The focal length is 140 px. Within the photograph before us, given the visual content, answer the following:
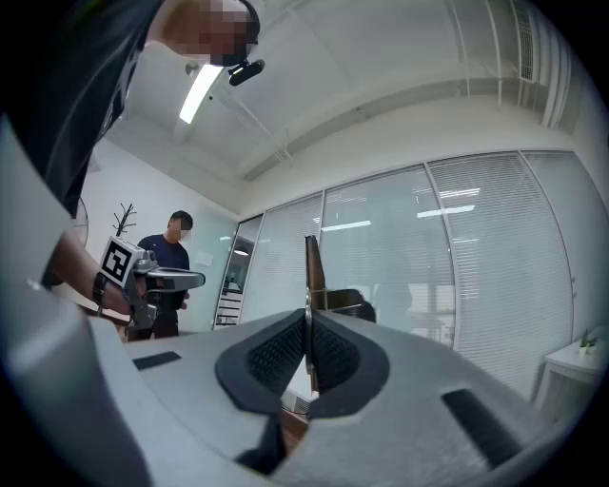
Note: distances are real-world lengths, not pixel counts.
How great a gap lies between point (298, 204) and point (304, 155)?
1176 mm

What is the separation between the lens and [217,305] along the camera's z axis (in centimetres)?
227.9

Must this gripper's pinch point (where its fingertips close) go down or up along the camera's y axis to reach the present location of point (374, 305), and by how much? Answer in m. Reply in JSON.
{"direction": "down", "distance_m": 0.417}

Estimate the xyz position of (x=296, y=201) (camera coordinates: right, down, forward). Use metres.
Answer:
(-0.128, -0.563, 1.960)

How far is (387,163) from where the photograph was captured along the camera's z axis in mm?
1342

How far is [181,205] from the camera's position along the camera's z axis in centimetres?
203.0

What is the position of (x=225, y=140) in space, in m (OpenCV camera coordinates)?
(-1.591, -2.002, 2.275)

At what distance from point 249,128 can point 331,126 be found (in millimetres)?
1342

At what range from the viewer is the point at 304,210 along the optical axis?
5.887 feet

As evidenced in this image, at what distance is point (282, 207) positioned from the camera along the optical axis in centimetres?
211.7

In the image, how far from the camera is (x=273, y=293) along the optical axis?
1530 mm

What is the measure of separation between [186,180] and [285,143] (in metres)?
2.053

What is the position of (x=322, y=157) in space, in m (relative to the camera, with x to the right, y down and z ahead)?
(0.259, -1.321, 2.061)

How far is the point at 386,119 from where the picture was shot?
1.585 m

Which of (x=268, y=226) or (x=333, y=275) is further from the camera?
(x=268, y=226)

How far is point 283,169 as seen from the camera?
8.661 ft

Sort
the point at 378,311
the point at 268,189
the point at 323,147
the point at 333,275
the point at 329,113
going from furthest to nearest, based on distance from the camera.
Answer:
the point at 268,189 > the point at 323,147 > the point at 329,113 > the point at 333,275 > the point at 378,311

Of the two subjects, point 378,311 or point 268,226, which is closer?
point 378,311

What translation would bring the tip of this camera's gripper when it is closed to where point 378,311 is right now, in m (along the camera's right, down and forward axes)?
(0.528, 0.450, 0.801)

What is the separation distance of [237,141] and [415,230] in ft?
10.534

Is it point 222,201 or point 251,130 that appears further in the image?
point 222,201

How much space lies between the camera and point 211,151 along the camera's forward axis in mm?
2479

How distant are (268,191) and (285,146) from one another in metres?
0.885

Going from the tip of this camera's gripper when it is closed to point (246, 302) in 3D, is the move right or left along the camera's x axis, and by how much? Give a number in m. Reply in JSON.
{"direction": "left", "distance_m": 0.763}

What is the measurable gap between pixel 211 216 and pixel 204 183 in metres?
0.786

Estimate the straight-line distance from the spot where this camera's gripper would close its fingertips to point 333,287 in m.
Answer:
1.151

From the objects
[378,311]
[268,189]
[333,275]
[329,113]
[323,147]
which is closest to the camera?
[378,311]
